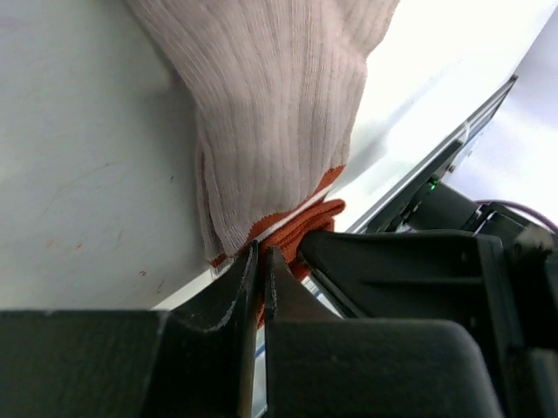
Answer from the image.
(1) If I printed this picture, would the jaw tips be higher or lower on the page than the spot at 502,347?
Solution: In the picture, the jaw tips appear higher than the spot at 502,347.
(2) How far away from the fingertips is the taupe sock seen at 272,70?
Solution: The gap is 84 mm.
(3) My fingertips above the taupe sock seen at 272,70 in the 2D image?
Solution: No.
